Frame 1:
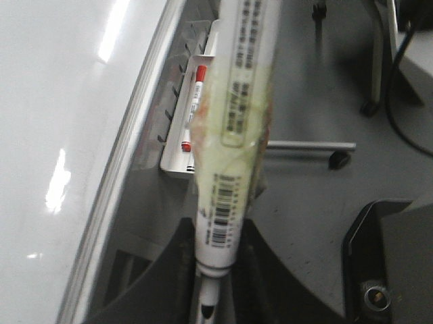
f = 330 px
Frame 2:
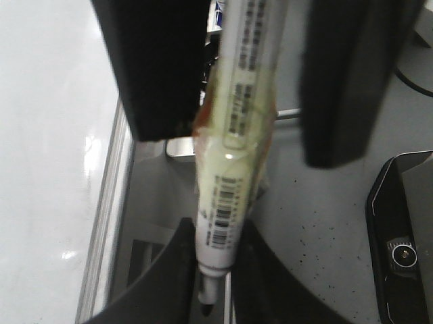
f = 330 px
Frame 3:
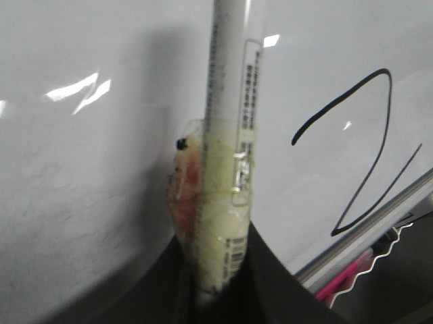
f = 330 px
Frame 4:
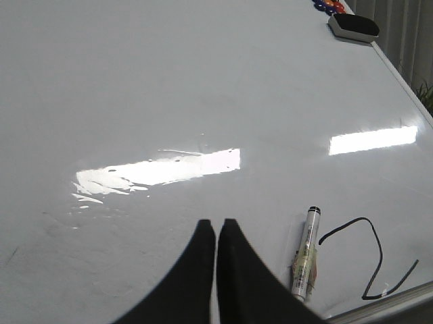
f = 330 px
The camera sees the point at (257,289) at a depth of 7.3 cm.
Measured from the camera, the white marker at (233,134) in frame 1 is 9.3 cm away.
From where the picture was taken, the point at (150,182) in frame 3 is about 12.9 cm away.
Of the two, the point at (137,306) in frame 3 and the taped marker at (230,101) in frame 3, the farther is the taped marker at (230,101) in frame 3.
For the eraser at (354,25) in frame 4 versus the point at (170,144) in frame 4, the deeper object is the eraser at (354,25) in frame 4.
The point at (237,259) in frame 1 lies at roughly 9.8 cm from the camera.
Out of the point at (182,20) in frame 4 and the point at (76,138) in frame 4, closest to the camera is the point at (76,138) in frame 4.
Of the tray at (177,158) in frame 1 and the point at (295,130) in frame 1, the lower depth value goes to the tray at (177,158) in frame 1.
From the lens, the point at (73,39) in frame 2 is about 30.7 cm away.
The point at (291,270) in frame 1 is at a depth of 100.0 cm.
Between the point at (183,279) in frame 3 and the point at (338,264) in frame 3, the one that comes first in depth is the point at (183,279) in frame 3.
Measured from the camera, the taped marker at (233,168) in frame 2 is 7.9 cm away.
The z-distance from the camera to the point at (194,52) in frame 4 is 52.3 cm.
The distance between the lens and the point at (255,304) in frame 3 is 7.1 cm.
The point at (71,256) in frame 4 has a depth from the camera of 31.3 cm.
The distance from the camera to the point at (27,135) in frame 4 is 35.9 cm.
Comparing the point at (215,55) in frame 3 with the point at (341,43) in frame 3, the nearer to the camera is the point at (215,55) in frame 3.
